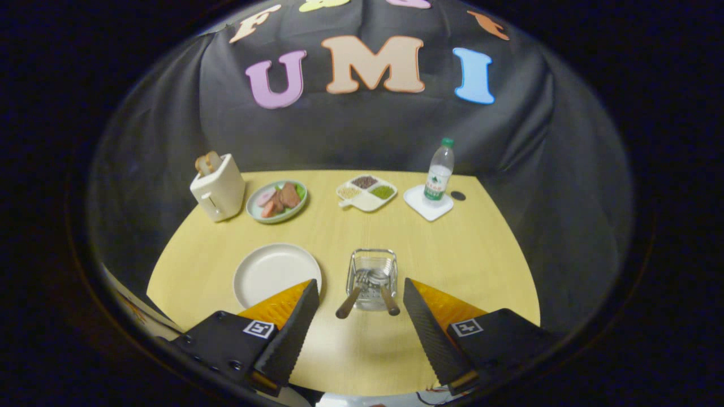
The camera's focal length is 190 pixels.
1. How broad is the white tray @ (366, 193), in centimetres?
It's about 18.3 cm across.
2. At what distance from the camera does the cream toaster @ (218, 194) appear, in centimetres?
42.7 cm or so.
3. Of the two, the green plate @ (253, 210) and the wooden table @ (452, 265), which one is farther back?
The green plate.
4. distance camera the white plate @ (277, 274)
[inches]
It's 14.0 in away.
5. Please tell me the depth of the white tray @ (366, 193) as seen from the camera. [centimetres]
57.3 cm from the camera.
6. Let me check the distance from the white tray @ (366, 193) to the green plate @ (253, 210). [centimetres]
Roughly 38.0 cm in a straight line.
